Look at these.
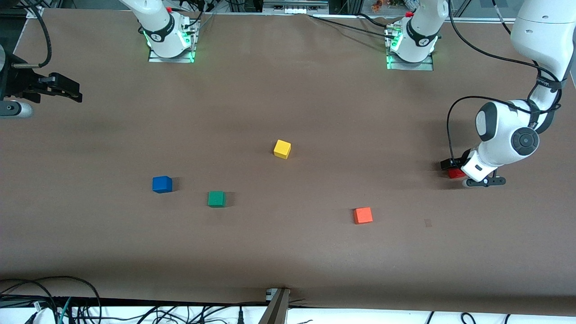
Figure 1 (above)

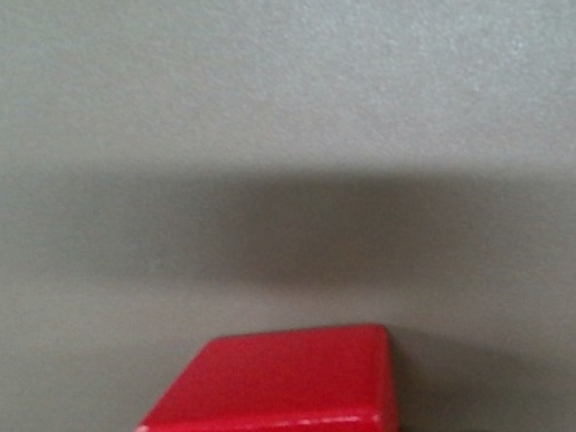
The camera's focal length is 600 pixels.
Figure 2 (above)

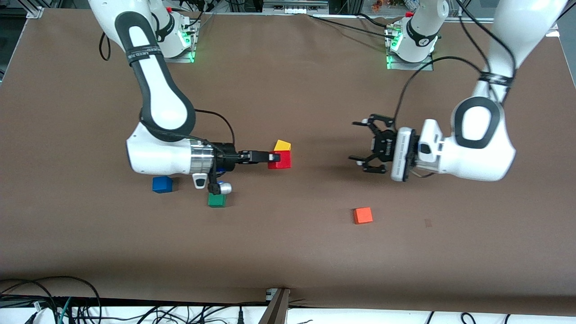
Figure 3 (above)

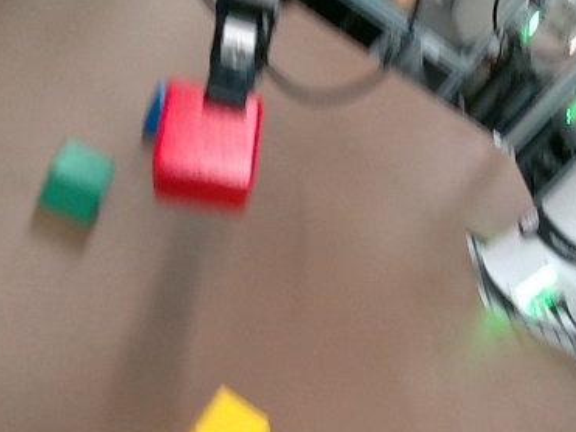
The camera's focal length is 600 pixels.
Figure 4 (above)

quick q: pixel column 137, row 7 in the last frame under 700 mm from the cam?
No
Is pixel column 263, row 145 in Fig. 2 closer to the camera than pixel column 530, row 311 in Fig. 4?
Yes
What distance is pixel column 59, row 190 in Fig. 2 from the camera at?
162 mm
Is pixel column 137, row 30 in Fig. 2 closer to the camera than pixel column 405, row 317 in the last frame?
Yes
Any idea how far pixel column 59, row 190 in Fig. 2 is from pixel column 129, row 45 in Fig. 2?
41 mm
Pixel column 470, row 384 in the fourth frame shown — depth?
770 mm
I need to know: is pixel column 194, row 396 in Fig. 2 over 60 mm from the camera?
Yes
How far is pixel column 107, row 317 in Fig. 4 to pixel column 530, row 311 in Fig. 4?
747 mm
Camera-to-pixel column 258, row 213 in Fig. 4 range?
816 mm
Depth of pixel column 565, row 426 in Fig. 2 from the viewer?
149 mm
